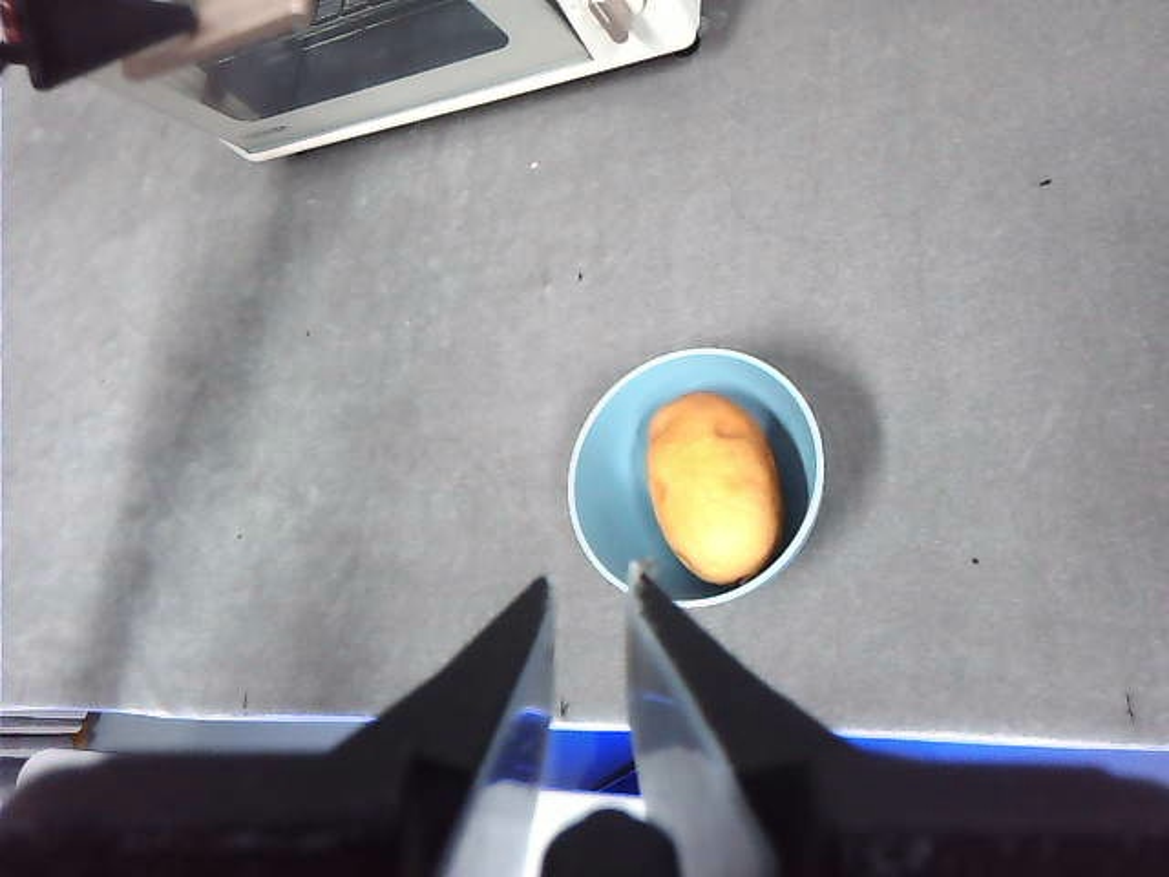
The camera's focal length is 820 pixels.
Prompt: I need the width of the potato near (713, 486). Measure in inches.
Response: Probably around 2.2 in.

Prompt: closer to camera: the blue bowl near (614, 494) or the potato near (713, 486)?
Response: The potato, by the look of it.

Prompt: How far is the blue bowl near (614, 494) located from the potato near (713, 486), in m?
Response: That's roughly 0.070 m.

